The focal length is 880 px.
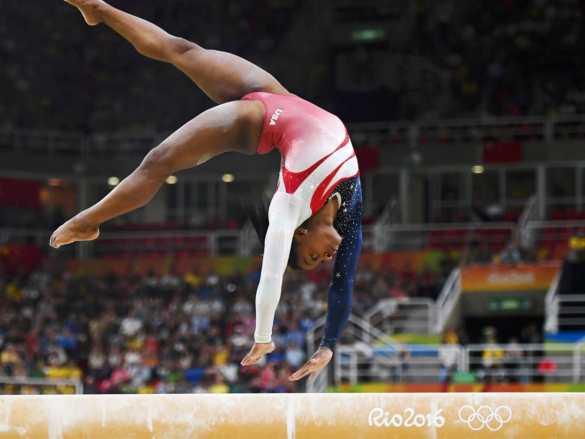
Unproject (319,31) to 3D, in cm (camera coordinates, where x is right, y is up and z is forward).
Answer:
(78, 541, 2530)

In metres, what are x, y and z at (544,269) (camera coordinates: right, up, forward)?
(4.87, -0.96, 16.91)

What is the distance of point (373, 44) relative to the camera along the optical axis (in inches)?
925

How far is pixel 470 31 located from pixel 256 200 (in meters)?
19.5

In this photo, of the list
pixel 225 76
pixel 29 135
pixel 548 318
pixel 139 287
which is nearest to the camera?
pixel 225 76

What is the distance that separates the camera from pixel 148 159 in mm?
4849

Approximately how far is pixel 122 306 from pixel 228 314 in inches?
103

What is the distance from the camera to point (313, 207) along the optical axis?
482cm

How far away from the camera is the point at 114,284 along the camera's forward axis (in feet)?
65.4

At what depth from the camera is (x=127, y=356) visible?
1588 cm

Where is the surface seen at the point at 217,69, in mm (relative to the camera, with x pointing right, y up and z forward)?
(-456, 914, 5366)

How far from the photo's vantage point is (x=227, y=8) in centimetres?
2627

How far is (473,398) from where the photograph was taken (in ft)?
14.3

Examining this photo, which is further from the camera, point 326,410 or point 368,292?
point 368,292

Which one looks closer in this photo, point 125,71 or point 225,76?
point 225,76

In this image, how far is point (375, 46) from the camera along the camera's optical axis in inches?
922

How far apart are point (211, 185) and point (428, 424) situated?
21241 millimetres

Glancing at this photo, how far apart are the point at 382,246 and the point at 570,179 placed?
229 inches

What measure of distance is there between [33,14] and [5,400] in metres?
22.6

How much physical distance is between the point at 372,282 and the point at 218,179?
8630 mm

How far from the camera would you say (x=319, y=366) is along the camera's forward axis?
503 cm

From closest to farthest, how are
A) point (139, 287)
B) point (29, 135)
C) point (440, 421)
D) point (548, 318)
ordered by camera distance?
point (440, 421) < point (548, 318) < point (139, 287) < point (29, 135)

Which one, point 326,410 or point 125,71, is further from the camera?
point 125,71
